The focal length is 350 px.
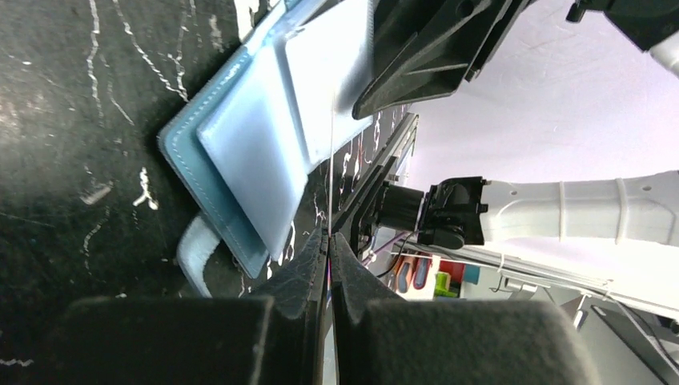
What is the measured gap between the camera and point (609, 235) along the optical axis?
36.7 centimetres

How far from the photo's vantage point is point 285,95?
175mm

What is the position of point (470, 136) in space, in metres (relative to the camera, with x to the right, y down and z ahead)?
(0.275, -0.118, 0.692)

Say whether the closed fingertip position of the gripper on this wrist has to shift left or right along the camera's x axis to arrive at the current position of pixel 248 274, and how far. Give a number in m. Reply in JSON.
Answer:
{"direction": "left", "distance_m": 0.042}

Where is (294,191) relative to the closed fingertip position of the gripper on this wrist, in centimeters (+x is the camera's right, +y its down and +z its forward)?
(-2.1, -2.0, 5.4)

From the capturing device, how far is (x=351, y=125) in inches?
9.09

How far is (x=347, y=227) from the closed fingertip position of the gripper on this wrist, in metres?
0.24

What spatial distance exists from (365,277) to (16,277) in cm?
8.8

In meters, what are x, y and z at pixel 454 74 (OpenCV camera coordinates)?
(0.079, -0.079, 0.225)

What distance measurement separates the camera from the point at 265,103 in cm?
15.6

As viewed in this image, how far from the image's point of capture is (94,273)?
0.10 metres

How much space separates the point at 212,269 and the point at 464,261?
725 millimetres

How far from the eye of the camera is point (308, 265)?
100 mm

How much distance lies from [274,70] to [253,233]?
0.08 meters

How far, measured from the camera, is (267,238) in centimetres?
17.5

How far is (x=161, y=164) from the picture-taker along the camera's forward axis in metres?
0.12

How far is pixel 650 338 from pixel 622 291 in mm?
96

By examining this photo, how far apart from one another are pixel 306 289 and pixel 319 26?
13.9 centimetres

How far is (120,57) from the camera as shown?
3.85 inches

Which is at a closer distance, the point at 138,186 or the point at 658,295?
the point at 138,186

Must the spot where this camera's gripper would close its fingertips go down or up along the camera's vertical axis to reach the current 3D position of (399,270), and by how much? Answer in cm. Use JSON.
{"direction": "down", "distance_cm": 15.8}

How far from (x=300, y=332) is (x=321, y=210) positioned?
244 mm

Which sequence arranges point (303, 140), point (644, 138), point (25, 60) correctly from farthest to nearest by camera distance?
point (644, 138)
point (303, 140)
point (25, 60)

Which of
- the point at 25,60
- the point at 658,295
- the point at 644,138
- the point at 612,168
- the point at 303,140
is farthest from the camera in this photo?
the point at 658,295

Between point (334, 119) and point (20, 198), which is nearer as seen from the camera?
point (20, 198)

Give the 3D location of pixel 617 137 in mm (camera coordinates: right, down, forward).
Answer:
(494, -101, 594)

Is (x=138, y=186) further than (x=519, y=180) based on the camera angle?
No
